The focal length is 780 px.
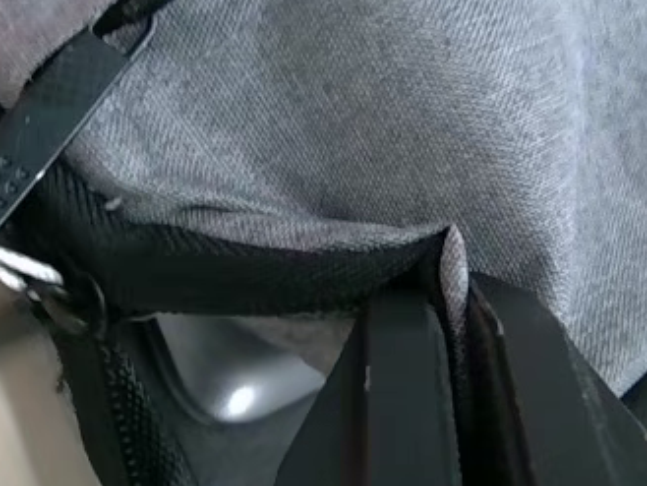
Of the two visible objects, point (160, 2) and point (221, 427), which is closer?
point (160, 2)

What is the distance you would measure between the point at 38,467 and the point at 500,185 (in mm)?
113

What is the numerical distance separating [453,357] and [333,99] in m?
0.040

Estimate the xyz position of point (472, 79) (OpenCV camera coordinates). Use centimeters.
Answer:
(2.0, -2.1, 10.0)

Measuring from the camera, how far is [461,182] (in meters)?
0.100

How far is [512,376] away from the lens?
71 mm

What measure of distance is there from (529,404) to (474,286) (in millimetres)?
22

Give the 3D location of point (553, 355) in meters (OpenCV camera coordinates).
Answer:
(0.022, 0.011, 0.074)

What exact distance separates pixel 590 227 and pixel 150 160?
66 millimetres

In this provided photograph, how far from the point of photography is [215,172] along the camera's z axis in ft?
0.340

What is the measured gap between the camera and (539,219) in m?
0.099

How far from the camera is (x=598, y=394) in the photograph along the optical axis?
7.2 centimetres

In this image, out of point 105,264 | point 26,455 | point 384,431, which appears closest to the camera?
point 384,431

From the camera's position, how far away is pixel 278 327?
0.101 metres

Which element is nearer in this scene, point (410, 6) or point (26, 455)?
point (410, 6)

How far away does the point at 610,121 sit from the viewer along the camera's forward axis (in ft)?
0.429

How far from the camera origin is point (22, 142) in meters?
0.098
